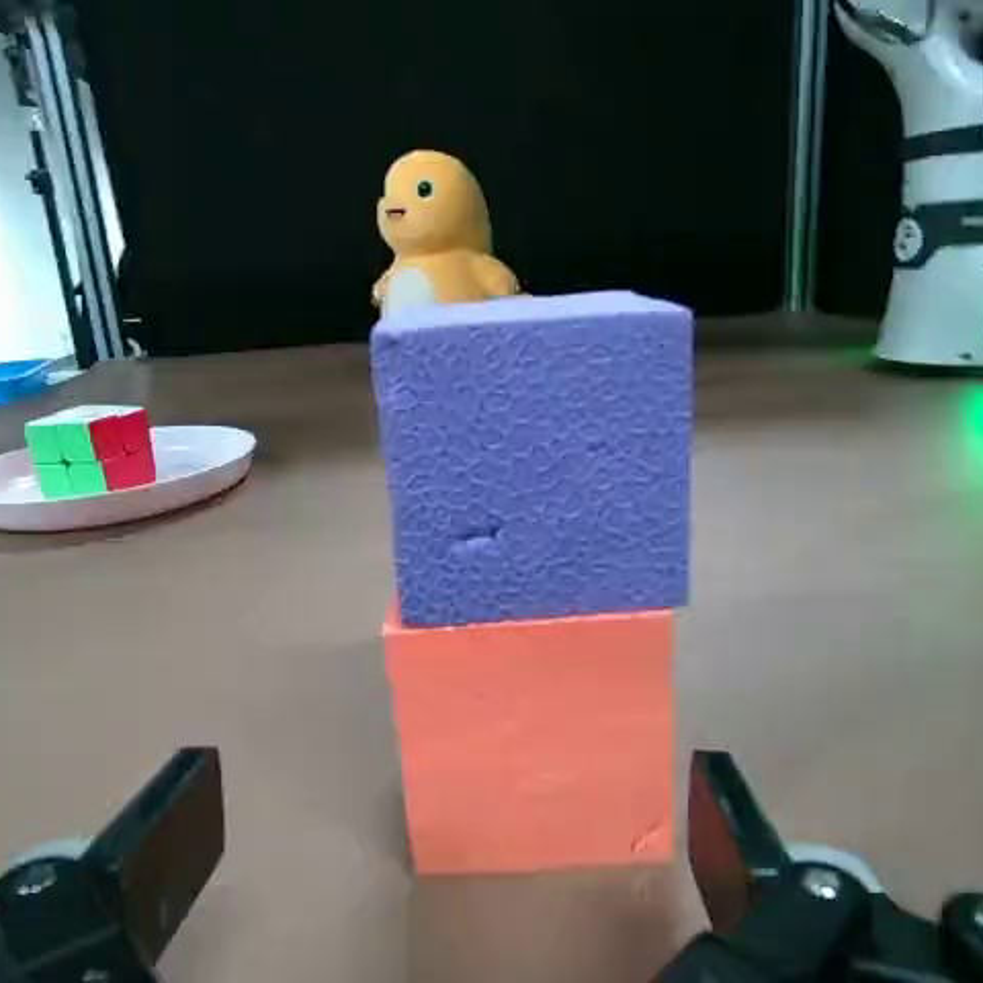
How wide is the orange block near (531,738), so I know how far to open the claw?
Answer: 59 mm.
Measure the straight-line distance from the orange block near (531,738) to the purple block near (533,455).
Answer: 63 mm.
